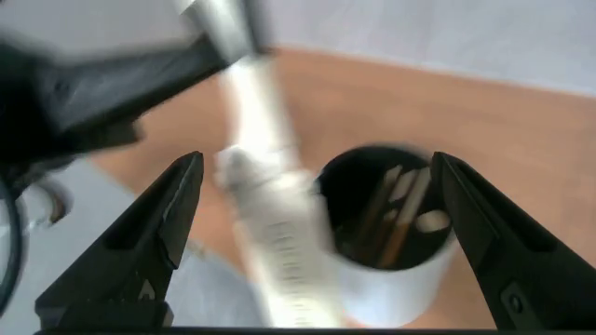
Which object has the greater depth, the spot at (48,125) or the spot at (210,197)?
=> the spot at (210,197)
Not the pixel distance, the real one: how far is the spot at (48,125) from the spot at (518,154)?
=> 653 mm
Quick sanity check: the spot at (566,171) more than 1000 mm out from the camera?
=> nope
